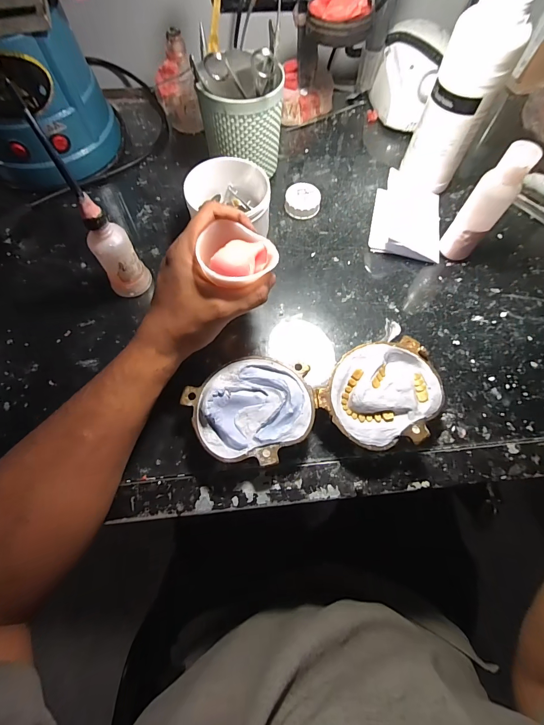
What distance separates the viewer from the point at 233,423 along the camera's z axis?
0.29 m

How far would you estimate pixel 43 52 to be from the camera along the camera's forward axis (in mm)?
329

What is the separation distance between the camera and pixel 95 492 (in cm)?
25.1

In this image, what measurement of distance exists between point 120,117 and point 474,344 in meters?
0.56

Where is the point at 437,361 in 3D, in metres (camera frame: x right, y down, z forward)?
(0.173, -0.001, 0.346)

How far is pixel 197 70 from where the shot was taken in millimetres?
335

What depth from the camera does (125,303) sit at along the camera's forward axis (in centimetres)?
36.4

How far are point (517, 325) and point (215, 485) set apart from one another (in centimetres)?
35.9

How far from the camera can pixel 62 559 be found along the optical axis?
0.23 m

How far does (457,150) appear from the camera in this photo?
37.9cm

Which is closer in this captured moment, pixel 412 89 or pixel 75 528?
pixel 75 528

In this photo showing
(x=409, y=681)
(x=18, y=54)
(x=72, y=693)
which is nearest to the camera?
(x=409, y=681)

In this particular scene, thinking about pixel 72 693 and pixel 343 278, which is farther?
pixel 72 693

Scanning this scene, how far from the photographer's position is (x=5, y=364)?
331 mm

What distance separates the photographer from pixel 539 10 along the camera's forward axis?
1.585 ft

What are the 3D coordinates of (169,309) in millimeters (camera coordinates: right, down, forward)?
(-82, -43, 266)

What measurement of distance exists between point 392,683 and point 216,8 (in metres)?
0.63

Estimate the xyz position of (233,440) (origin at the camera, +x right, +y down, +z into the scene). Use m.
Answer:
(-0.033, 0.067, 0.284)

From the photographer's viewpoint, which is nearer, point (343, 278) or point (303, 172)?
point (343, 278)

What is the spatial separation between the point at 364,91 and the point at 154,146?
0.33m

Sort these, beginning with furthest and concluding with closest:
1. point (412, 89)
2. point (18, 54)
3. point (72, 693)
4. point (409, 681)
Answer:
point (72, 693), point (412, 89), point (18, 54), point (409, 681)

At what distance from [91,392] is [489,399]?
36.4 cm

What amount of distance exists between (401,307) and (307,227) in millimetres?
154
